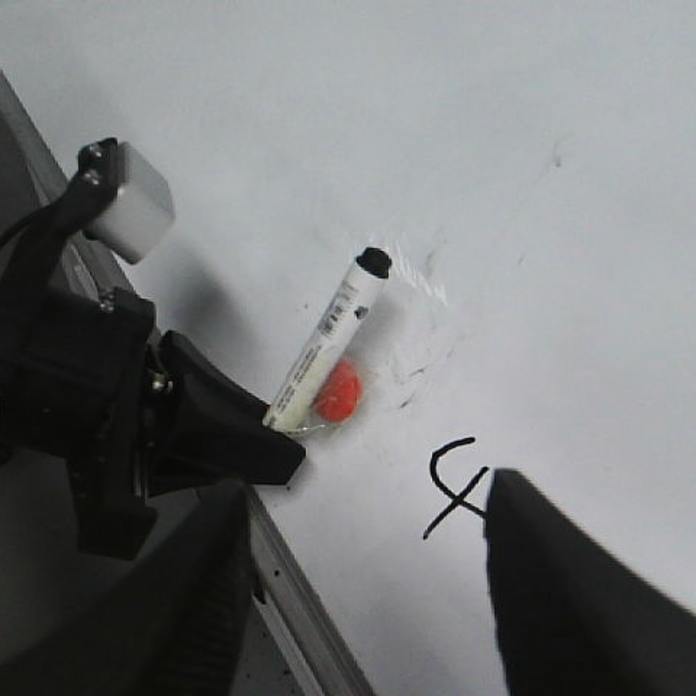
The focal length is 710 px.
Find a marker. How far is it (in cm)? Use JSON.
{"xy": [363, 282], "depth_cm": 28.7}
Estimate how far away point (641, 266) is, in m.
0.278
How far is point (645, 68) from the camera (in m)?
0.292
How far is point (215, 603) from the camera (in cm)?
8.6
